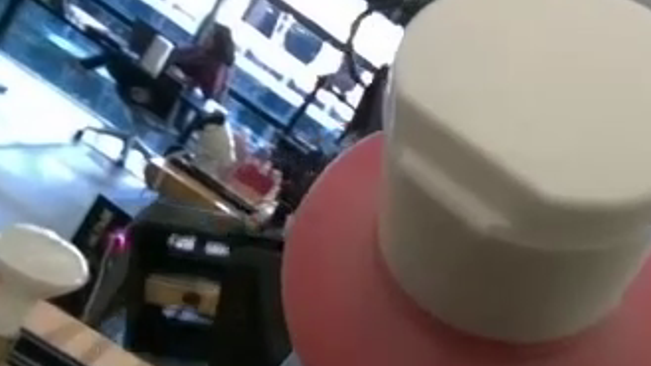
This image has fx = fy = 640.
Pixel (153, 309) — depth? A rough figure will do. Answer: 9 inches
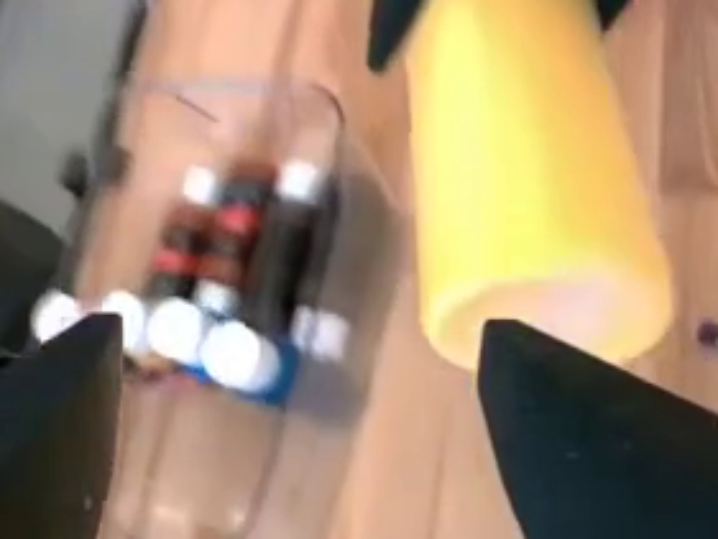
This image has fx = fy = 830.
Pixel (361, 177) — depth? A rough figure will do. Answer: 19 inches
